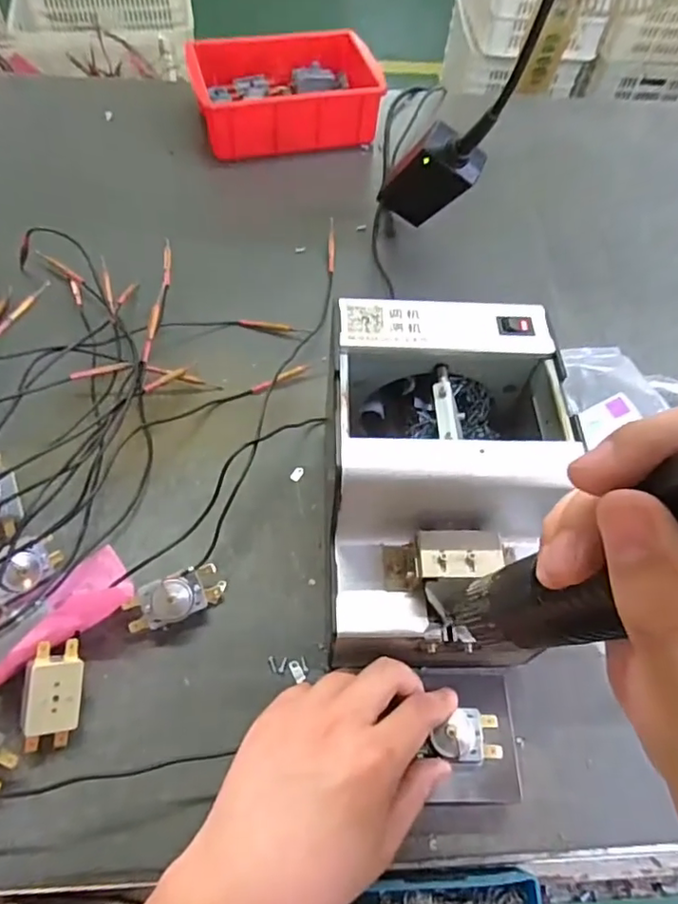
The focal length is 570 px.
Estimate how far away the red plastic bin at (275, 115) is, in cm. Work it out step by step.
Opposite edges: (195, 102), (387, 88)
Real size ≈ 21.8 cm
Size in the image = √((387 − 195)² + (102 − 88)²) = 193 px
Depth = focal length × real size ÷ size in the image = 570 × 21.8 ÷ 193 = 64.4 cm
